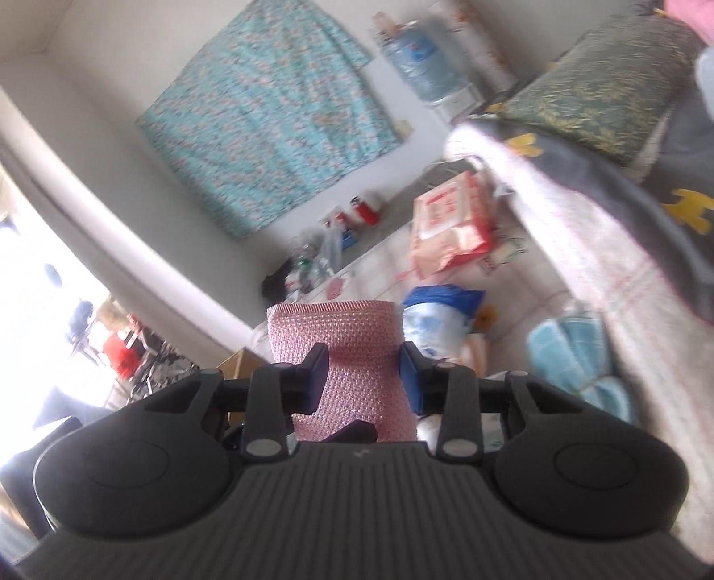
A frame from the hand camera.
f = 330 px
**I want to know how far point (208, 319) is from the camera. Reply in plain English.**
The z-distance from the camera to point (208, 319) is 1.926 meters.

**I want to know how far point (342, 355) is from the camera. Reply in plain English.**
The z-distance from the camera to point (342, 355) is 0.139 meters.

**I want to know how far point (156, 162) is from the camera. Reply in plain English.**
The z-distance from the camera to point (156, 162) is 1.777 meters.

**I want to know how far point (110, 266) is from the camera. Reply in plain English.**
The z-distance from the camera to point (110, 266) is 1.600 meters.

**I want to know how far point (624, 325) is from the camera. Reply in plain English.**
The z-distance from the camera to point (624, 325) is 0.192 meters.

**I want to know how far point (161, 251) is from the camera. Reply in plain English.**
The z-distance from the camera to point (161, 251) is 1.660 meters.

